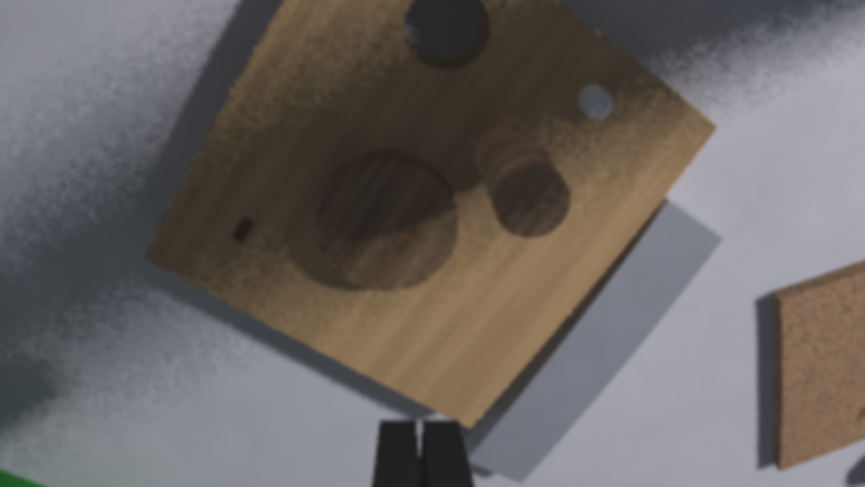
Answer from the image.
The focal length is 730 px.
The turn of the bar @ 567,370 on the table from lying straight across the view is 59°.
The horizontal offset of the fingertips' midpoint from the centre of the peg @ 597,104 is 3.1 in.
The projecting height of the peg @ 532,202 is 2.0 in.
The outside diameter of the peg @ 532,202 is 0.8 in.
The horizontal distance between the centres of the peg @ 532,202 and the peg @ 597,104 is 1.3 in.
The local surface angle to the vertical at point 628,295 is 90°.
